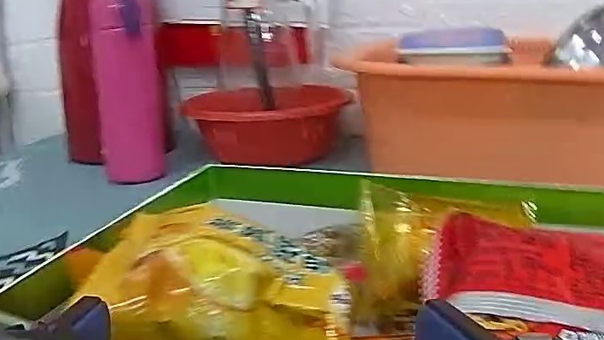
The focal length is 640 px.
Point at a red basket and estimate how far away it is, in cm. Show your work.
Position in the image: (241, 132)
Edge pixels: (200, 131), (337, 122)
Size in pixels = sqrt((337 - 200)^2 + (131 - 122)^2) = 137 px
Actual size: about 13.8 cm
Depth = focal length * actual size / size in pixels = 640 * 13.8 / 137 = 64.5 cm
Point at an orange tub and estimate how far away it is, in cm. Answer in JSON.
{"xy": [525, 121], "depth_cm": 44.0}
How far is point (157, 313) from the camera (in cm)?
19.7
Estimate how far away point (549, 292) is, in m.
0.20
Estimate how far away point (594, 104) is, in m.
0.42
